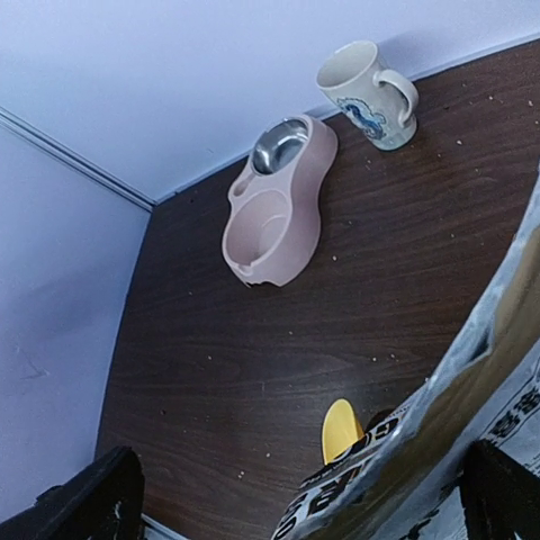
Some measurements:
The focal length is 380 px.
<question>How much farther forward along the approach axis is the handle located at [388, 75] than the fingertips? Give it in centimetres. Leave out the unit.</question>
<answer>38.3</answer>
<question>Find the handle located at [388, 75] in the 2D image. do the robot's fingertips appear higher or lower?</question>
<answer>lower</answer>
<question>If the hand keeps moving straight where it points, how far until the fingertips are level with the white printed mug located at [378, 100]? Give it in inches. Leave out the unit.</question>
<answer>16.4</answer>
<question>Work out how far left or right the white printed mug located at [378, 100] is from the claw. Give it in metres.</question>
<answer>0.098 right</answer>
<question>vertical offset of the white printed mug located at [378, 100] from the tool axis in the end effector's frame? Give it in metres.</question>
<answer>0.101 up</answer>
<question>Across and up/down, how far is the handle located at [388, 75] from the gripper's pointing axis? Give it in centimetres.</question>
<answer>10.3 right and 13.1 up</answer>
